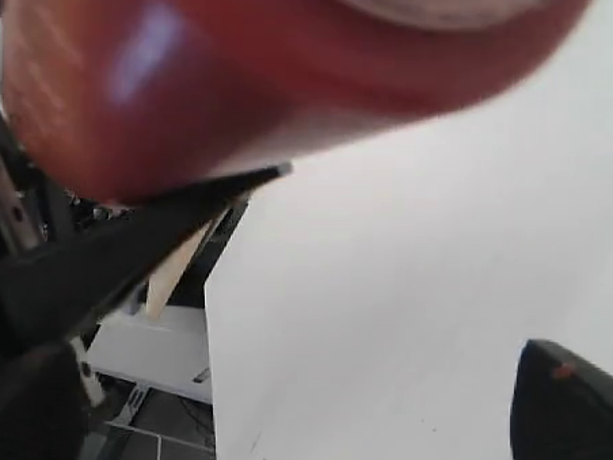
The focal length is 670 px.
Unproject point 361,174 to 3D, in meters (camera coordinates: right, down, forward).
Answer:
(0.051, -0.052, 0.621)

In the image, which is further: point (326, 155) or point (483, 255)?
point (326, 155)

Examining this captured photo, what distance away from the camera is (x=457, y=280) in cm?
40.8

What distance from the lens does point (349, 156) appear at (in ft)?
2.203

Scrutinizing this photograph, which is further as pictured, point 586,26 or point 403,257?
point 403,257

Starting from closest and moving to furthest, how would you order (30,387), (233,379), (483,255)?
(30,387)
(483,255)
(233,379)

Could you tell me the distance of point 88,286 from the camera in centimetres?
16.7

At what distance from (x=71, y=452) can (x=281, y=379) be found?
47.0cm

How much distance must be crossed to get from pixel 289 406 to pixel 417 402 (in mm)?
173

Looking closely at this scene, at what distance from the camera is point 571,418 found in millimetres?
100

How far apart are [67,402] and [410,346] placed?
13.00 inches

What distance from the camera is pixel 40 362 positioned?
105 mm

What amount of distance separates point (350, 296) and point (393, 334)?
0.088 m

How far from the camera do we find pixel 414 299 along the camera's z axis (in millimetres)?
442

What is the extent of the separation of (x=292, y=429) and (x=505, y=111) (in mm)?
280

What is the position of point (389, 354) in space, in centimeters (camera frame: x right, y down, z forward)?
(5.5, 8.2, 43.9)

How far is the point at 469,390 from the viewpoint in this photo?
35.4cm

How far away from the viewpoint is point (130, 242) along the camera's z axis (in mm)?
166

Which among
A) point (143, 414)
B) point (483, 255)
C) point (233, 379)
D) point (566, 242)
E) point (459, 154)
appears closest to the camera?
point (566, 242)

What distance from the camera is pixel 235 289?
81.8 centimetres

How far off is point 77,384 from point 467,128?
40.7 cm

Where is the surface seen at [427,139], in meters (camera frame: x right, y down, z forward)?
(0.095, -0.071, 0.530)
